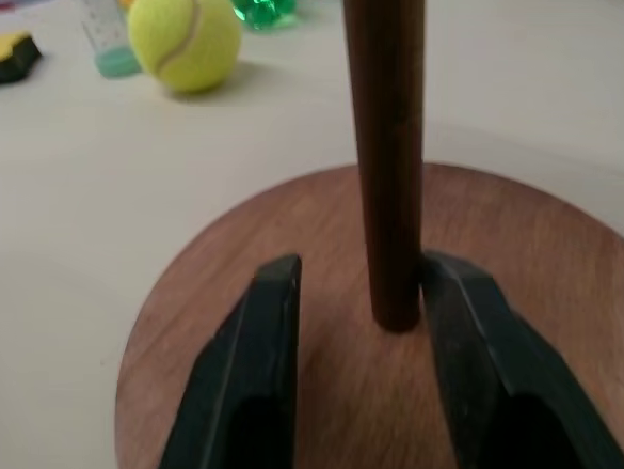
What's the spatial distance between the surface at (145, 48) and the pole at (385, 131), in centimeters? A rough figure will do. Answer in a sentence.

The actual distance between the surface at (145, 48) and the pole at (385, 131) is close to 21 centimeters.

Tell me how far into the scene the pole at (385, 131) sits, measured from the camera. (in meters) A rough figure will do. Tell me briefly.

The depth of the pole at (385, 131) is 0.07 meters.

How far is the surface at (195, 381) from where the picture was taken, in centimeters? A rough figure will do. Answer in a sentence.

The surface at (195, 381) lies at roughly 7 centimeters from the camera.

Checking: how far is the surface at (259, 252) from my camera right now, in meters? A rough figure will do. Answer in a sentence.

The camera is separated from the surface at (259, 252) by 0.13 meters.

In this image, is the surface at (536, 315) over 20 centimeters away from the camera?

no

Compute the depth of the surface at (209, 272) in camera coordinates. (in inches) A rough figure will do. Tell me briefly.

The surface at (209, 272) is at a depth of 5 inches.

